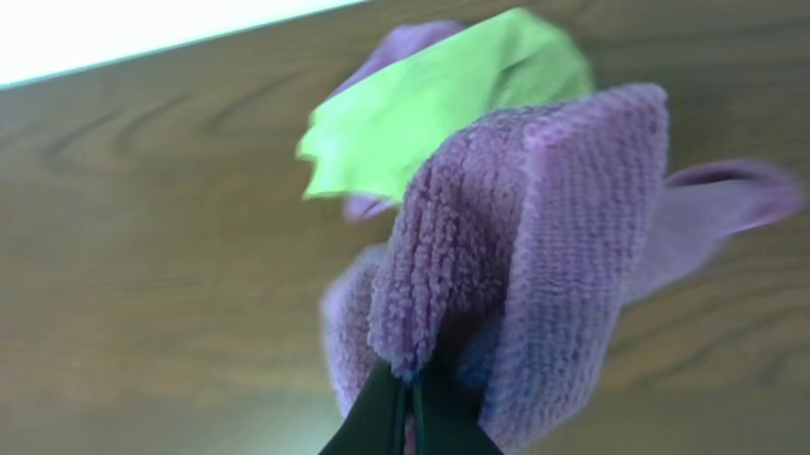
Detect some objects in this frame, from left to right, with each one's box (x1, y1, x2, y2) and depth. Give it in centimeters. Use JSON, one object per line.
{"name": "green cloth", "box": [297, 9, 594, 202], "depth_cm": 30.6}
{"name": "purple cloth", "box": [329, 20, 463, 221], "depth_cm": 32.6}

